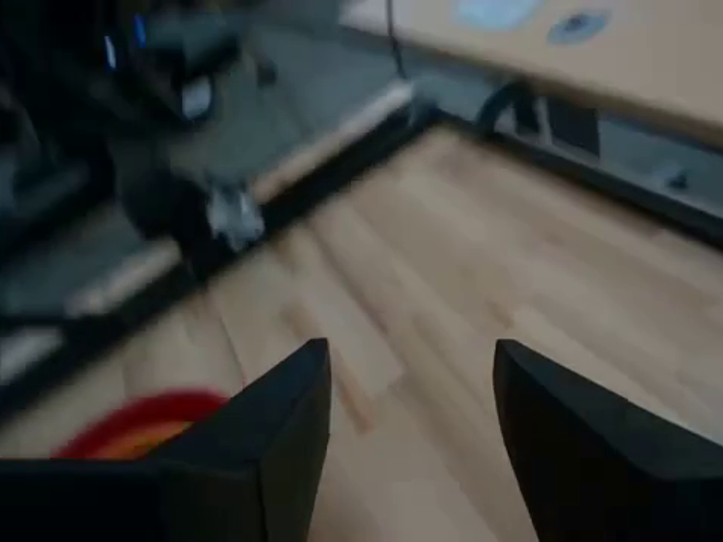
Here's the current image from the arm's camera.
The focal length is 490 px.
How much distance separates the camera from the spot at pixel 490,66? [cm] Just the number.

68.0

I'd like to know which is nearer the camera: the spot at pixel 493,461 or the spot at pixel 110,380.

spot at pixel 493,461

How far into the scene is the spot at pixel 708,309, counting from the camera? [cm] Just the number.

35.9

